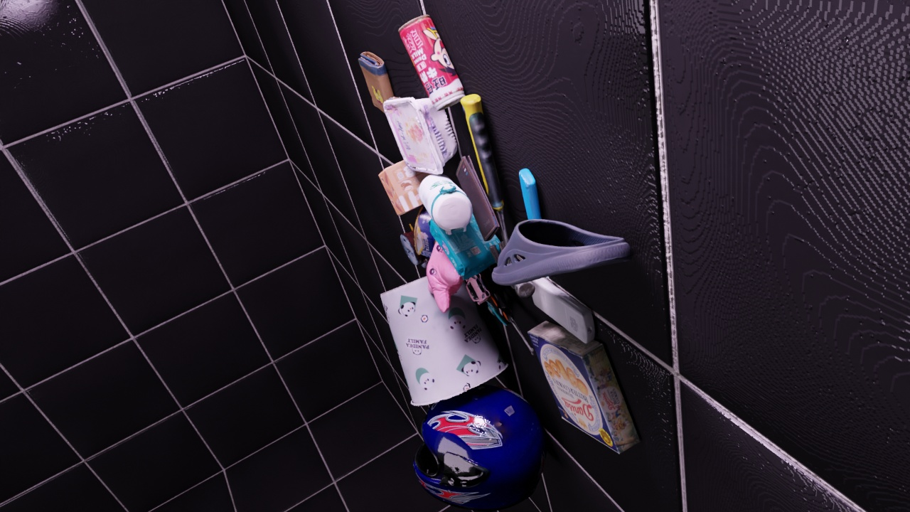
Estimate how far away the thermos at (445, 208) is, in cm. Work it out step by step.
Opposite edges: (421, 181), (468, 224)
Physical size across the view ≈ 10.3 cm
Apparent size = sqrt((468 - 421)^2 + (224 - 181)^2) = 64 px
Focal length ≈ 650 px
Distance = focal length * physical size / apparent size = 650 * 10.3 / 64 = 104.6 cm
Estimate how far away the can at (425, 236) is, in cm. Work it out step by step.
Opposite edges: (419, 212), (428, 257)
Physical size across the view ≈ 9.6 cm
Apparent size = sqrt((428 - 419)^2 + (257 - 212)^2) = 46 px
Distance = focal length * physical size / apparent size = 650 * 9.6 / 46 = 135.7 cm
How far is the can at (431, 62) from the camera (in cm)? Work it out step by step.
Opposite edges: (412, 18), (452, 105)
Physical size across the view ≈ 14.4 cm
Apparent size = sqrt((452 - 412)^2 + (105 - 18)^2) = 96 px
Distance = focal length * physical size / apparent size = 650 * 14.4 / 96 = 97.5 cm
